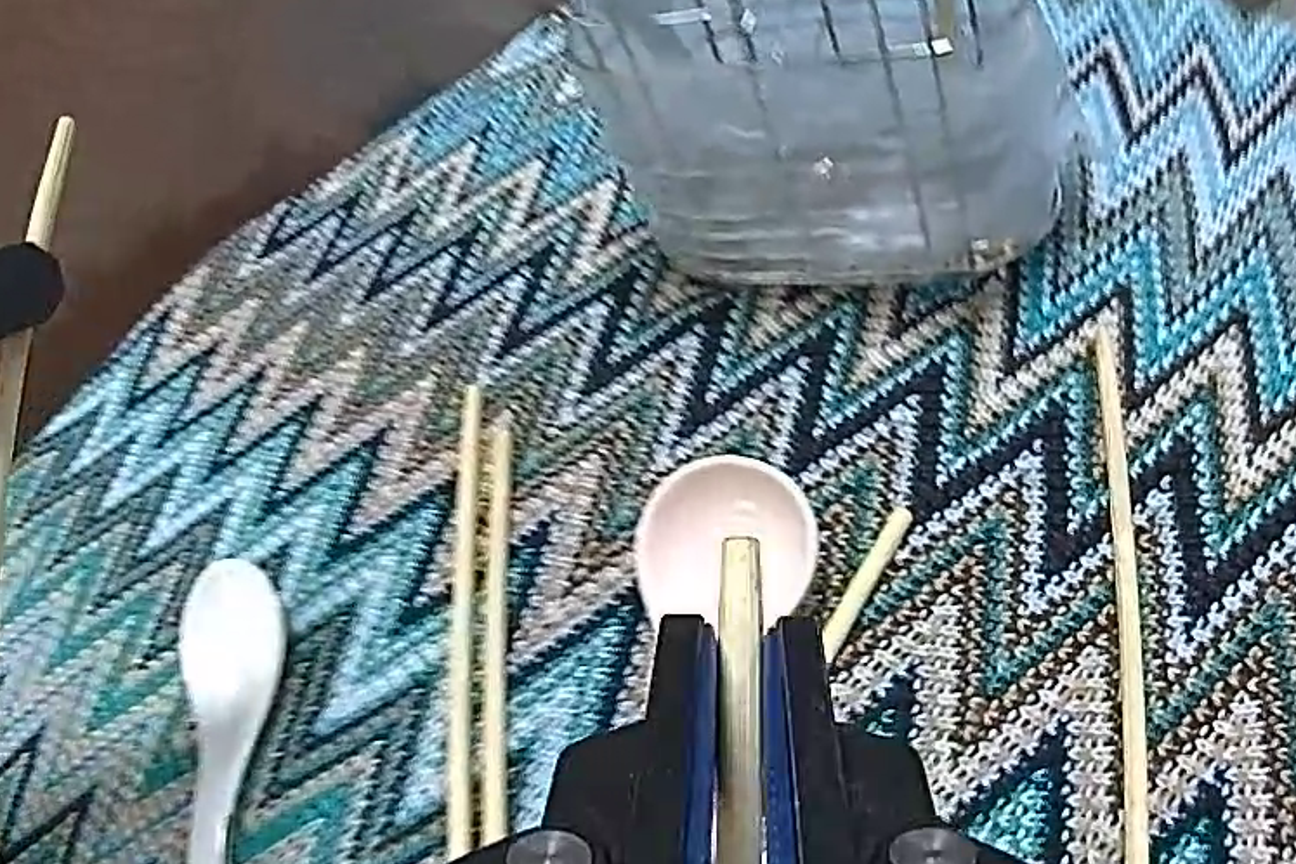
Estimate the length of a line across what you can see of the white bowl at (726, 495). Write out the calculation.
Real size ≈ 5.0 cm
Opposite edges: (635, 533), (817, 544)
Apparent size = √((817 − 635)² + (544 − 533)²) = 182 px
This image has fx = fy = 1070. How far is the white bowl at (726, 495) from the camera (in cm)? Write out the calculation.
Depth = focal length × real size ÷ apparent size = 1070 × 5.0 ÷ 182 = 29.4 cm
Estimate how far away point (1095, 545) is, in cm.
27.0
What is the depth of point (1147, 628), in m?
0.250
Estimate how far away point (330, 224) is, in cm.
45.6
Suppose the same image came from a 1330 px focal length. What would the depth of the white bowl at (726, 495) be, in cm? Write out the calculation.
Depth = focal length × real size ÷ apparent size = 1330 × 5.0 ÷ 182 = 36.5 cm
